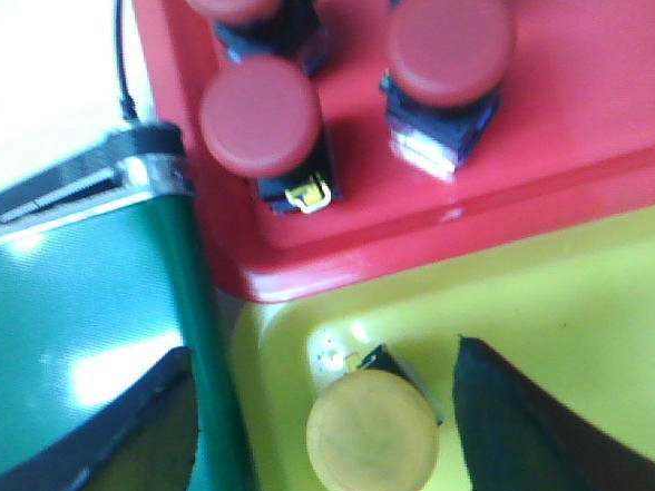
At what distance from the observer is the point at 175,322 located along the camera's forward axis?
0.177 metres

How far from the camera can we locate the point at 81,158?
189 millimetres

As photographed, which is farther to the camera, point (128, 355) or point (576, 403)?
point (576, 403)

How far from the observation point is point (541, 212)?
19.9 cm

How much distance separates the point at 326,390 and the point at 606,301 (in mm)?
128

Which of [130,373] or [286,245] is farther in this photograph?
[286,245]

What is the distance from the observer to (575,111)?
23.2 cm

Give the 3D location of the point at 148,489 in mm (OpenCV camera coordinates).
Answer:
(-28, 38, 86)

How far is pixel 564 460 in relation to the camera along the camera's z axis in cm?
7.1

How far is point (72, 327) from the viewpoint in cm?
18.0

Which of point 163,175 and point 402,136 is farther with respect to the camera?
point 402,136

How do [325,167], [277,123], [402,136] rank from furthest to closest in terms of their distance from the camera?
[402,136]
[325,167]
[277,123]

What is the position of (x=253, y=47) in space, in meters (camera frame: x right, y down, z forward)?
(-0.029, -0.076, 0.211)

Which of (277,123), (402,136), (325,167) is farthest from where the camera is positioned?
(402,136)

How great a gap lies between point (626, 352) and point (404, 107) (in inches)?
5.14

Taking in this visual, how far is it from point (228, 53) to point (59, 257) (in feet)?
0.337

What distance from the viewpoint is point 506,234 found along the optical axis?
201 millimetres

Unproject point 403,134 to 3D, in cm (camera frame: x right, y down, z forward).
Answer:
(3.2, -4.6, 22.6)

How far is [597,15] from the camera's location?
235mm

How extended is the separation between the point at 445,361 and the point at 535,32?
146 millimetres

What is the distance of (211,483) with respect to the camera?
171mm

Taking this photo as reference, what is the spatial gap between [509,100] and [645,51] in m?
0.058

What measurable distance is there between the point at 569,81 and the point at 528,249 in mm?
78
